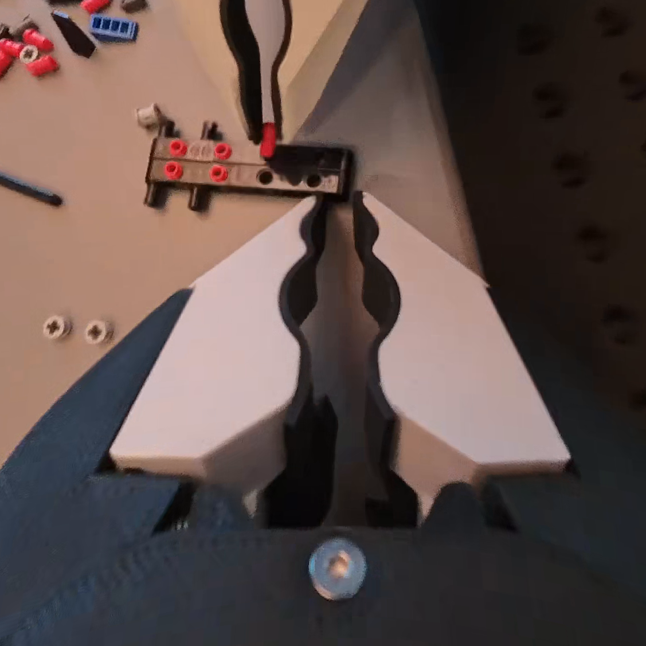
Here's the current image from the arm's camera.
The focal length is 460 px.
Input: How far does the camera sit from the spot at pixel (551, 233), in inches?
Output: It's roughly 4.8 in from the lens.
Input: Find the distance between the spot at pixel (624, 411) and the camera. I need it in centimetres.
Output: Close to 11.8 cm.
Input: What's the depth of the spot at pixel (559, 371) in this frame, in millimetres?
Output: About 77 mm from the camera.
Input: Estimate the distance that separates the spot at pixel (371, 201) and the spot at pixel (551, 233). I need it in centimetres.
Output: They're about 5.1 cm apart.
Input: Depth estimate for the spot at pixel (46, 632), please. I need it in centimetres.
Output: 5.2 cm from the camera.
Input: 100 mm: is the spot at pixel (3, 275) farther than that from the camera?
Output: Yes
